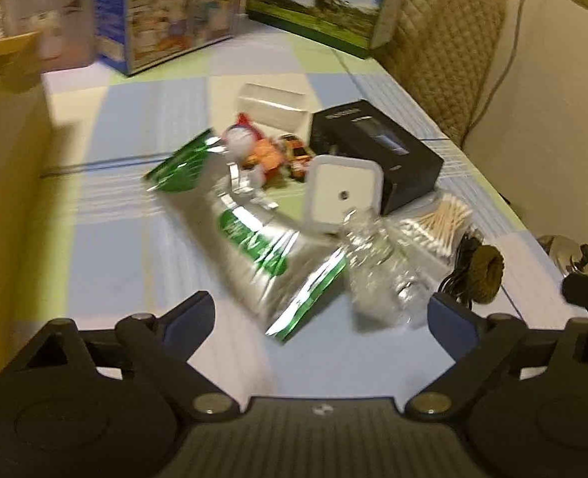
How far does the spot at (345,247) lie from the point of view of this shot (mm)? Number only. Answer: 257
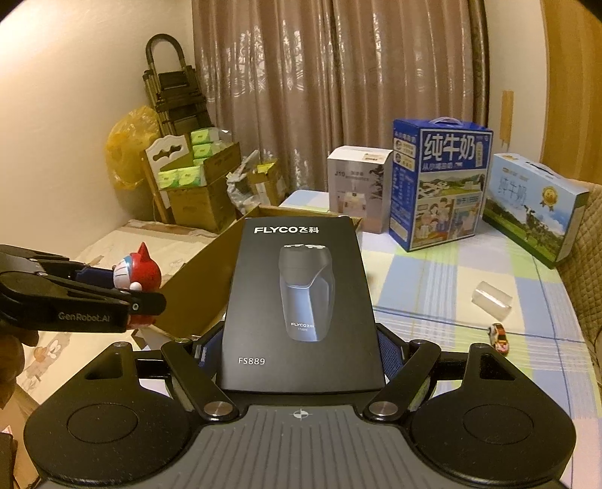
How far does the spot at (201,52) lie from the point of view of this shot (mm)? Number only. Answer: 1548
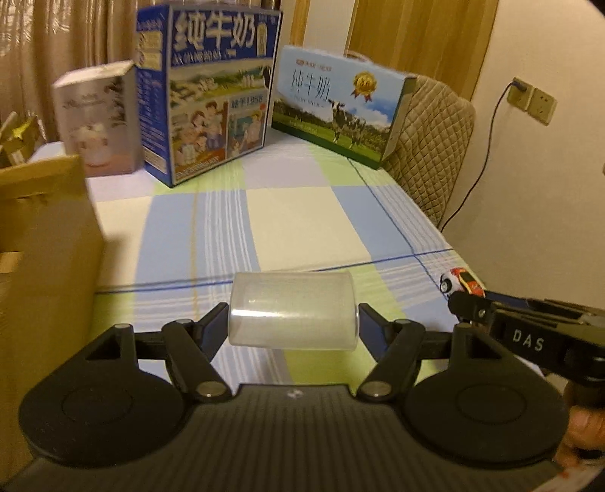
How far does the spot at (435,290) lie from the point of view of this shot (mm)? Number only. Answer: 335
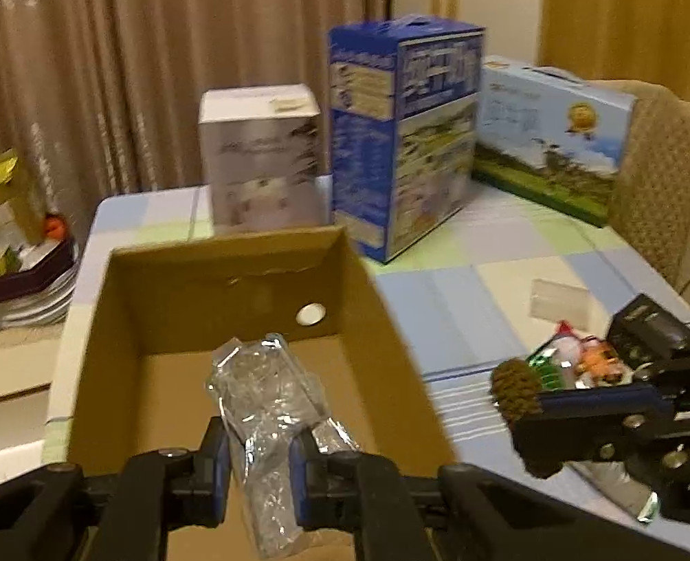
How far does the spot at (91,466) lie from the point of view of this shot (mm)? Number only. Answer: 274
